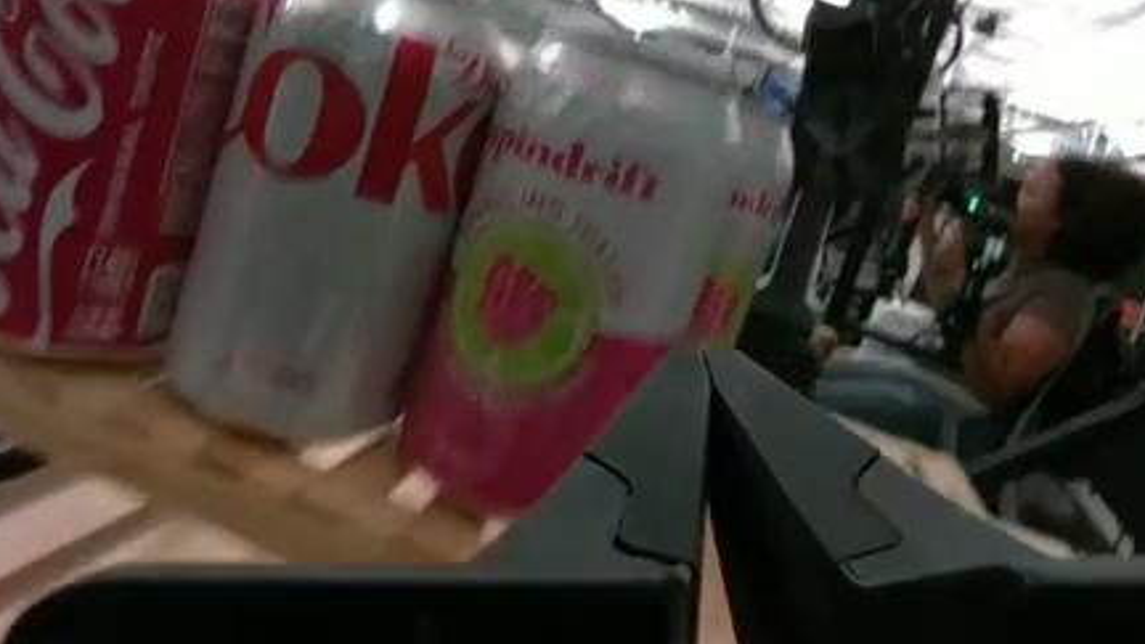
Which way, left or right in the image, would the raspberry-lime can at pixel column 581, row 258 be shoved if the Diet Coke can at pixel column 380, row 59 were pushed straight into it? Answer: right
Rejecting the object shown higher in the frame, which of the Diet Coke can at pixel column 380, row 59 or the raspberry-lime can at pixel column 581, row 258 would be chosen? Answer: the raspberry-lime can
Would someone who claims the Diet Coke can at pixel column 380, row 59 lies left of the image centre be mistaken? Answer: no
